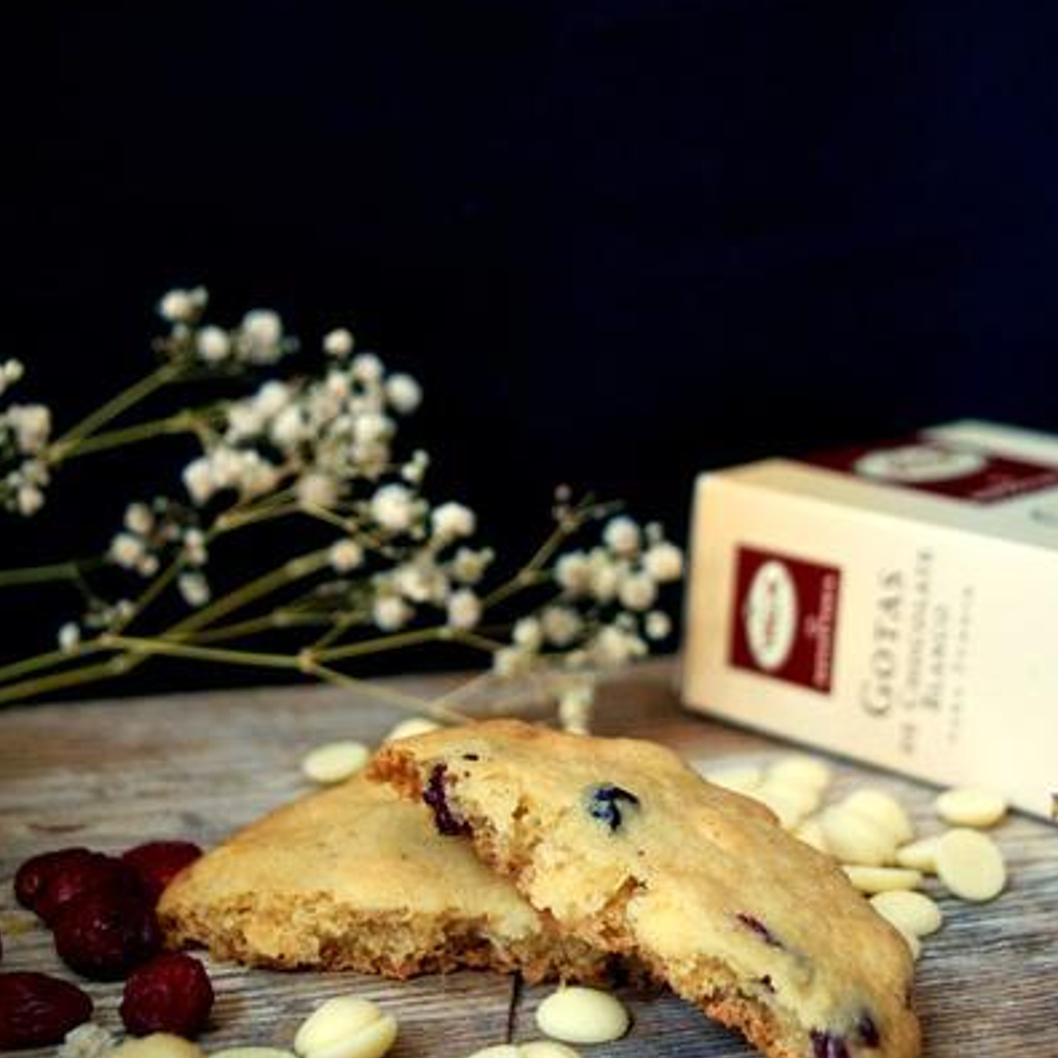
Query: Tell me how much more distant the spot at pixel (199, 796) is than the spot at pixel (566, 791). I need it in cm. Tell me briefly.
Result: About 7.1 centimeters further away.
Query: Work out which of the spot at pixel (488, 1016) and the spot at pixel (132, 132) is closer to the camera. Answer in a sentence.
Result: That would be the spot at pixel (488, 1016).
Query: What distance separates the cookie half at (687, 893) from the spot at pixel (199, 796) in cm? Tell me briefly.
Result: approx 11.5 centimeters
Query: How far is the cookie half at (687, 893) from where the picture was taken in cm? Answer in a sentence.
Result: It's about 41.3 centimeters away.
